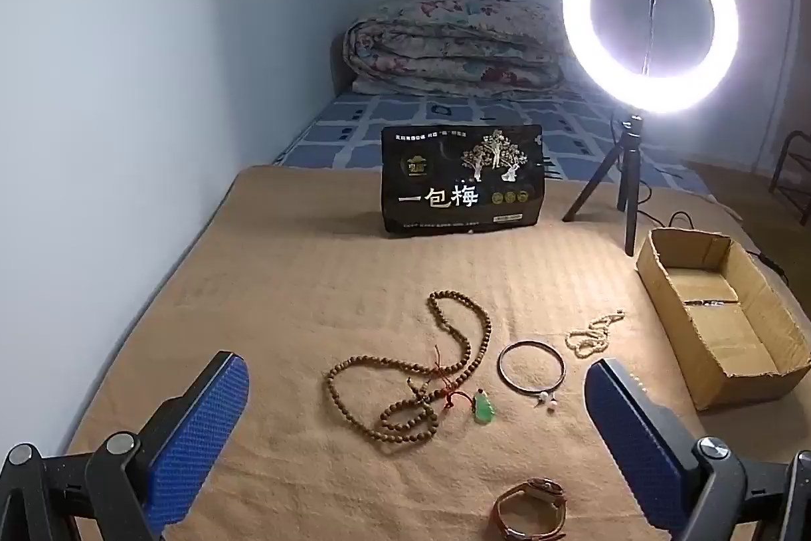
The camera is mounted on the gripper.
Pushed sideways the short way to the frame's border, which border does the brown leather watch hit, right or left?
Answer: Right.
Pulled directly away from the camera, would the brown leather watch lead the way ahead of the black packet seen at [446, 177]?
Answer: No.
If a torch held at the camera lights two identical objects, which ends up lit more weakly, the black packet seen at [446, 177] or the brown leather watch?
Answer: The black packet.
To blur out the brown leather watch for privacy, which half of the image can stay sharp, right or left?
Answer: Left.
